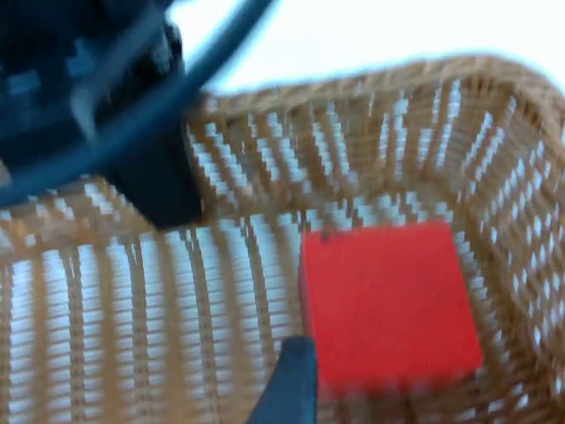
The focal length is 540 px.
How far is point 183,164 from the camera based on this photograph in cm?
21.1

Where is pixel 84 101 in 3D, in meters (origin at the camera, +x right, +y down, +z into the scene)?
(-0.054, -0.035, 0.148)

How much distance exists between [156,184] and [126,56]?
0.054 metres

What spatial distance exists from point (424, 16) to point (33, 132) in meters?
0.430

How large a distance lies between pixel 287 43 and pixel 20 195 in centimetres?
37.6

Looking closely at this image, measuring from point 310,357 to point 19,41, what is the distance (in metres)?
0.123

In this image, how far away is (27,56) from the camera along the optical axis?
15.8cm

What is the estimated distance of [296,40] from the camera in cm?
47.4

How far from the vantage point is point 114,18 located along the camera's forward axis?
0.547 feet

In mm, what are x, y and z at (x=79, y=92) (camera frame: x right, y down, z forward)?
(-55, -37, 147)

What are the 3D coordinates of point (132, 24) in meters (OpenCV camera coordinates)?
(-0.046, -0.063, 0.169)

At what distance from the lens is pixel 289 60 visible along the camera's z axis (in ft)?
1.520

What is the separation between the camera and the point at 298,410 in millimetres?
86

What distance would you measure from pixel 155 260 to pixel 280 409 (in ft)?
0.712

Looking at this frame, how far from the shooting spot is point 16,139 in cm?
12.9

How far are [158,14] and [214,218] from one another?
142 millimetres

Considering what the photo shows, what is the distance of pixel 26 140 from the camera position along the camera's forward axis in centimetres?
13.1

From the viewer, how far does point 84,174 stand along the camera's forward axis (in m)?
0.144
